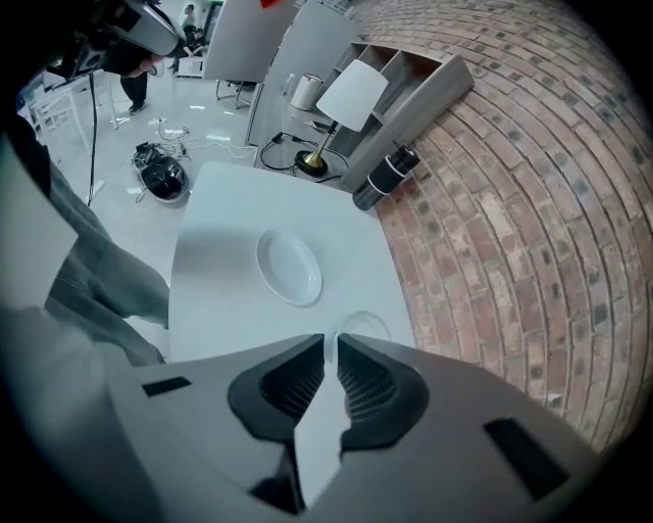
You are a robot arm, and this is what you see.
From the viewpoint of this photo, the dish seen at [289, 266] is 319 mm away.
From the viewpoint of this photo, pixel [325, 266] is 367 mm away.
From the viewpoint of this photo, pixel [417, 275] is 436 mm away.
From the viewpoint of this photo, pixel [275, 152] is 466 mm away.
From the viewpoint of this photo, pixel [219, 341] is 202 mm away.
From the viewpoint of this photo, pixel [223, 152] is 1148 mm away.
